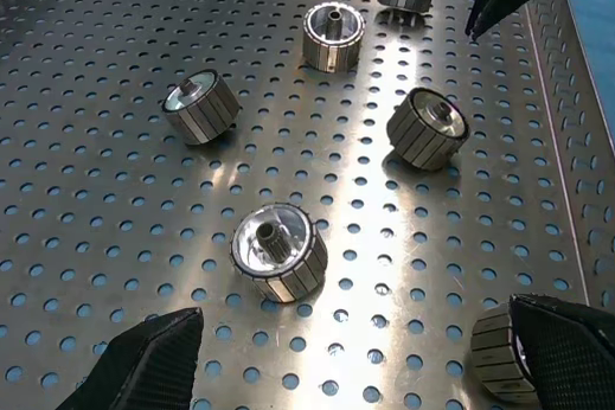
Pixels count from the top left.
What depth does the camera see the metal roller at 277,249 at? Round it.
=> 19 cm
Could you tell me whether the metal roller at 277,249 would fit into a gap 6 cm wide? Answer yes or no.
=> Yes
